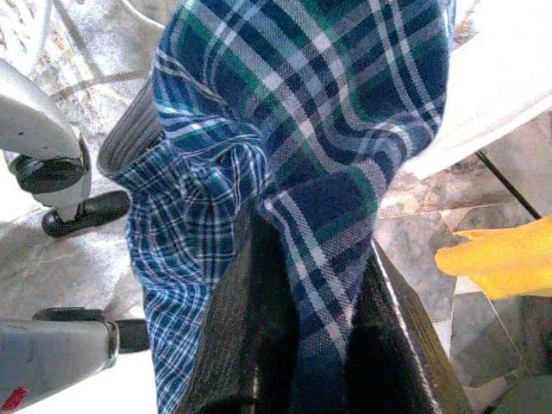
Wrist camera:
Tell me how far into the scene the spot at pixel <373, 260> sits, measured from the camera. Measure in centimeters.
Depth: 6.1 cm.

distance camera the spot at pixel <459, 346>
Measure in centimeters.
About 88.8 cm.

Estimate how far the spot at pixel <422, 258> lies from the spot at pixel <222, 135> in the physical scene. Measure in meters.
About 0.932 m, straight-line.

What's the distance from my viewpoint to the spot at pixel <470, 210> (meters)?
1.009 m from the camera.

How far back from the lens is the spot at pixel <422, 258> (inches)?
I'd estimate 36.7 in.

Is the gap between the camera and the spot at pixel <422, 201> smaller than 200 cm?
Yes

